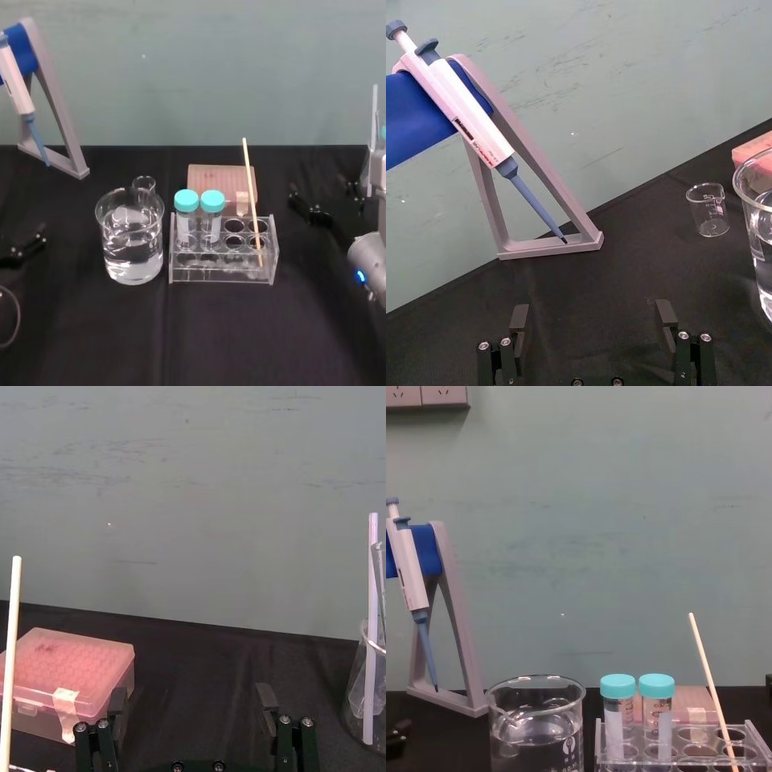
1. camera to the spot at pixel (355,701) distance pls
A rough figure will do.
0.29m
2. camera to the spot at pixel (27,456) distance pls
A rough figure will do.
0.67m
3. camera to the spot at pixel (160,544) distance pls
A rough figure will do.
0.70m
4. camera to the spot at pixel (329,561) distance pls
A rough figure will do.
0.65m
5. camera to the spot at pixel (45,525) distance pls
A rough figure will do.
0.73m
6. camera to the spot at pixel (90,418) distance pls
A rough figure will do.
0.62m
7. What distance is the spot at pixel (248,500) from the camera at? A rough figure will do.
0.63m
